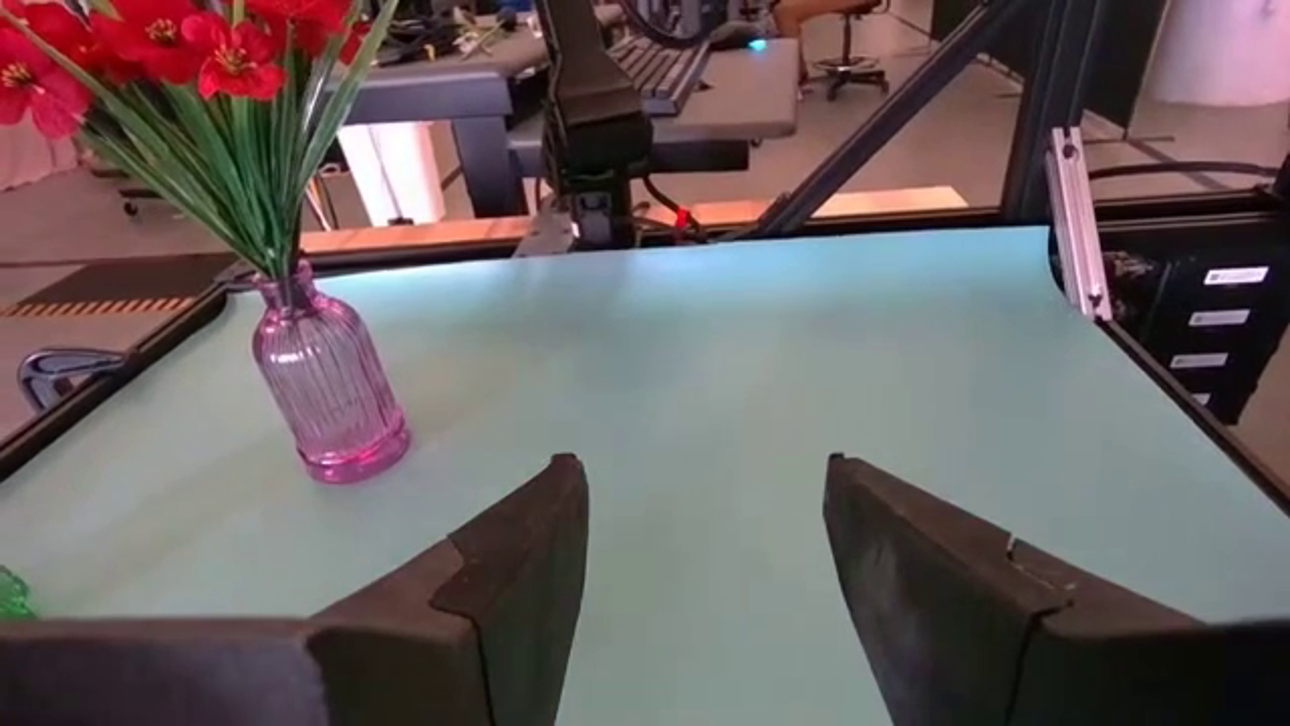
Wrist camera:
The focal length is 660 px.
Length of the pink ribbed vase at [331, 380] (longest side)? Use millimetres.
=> 111
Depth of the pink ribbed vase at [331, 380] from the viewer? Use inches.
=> 14.7
